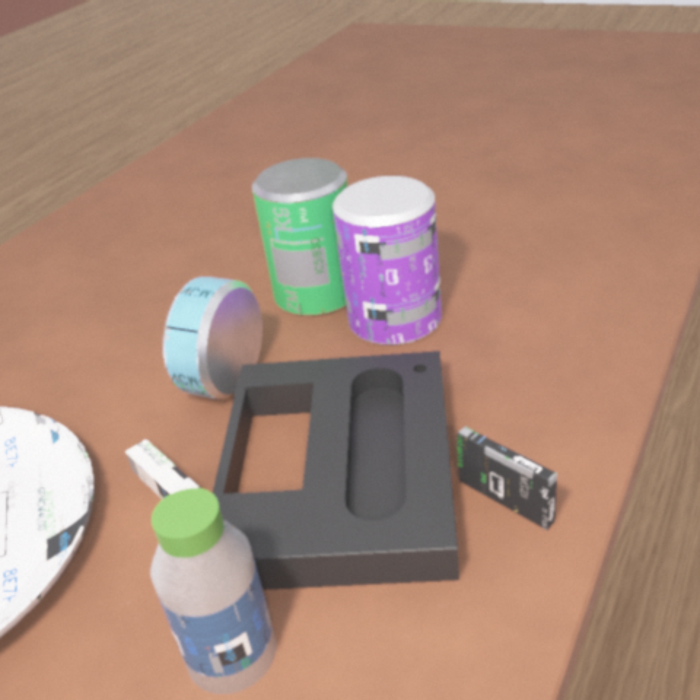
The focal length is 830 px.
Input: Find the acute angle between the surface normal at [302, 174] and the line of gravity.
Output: 0 degrees
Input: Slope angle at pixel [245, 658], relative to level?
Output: 90 degrees
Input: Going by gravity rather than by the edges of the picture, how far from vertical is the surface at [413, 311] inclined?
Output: 0 degrees
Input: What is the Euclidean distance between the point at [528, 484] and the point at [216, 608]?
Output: 18.8 cm
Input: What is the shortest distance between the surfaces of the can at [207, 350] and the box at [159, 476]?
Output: 4.7 cm
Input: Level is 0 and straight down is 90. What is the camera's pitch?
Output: 36 degrees
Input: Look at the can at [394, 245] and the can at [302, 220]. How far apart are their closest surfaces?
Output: 0.8 cm
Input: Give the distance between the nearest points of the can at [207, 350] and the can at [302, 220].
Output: 5.0 cm
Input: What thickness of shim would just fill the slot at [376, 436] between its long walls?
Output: 3.5 cm
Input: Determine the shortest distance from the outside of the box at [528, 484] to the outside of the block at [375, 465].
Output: 0.5 cm
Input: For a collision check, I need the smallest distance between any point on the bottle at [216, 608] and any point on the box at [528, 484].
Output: 14.6 cm
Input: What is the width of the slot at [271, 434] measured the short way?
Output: 4.7 cm
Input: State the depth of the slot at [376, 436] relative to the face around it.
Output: 1.8 cm
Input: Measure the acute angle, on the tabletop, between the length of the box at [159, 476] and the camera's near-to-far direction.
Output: 37 degrees
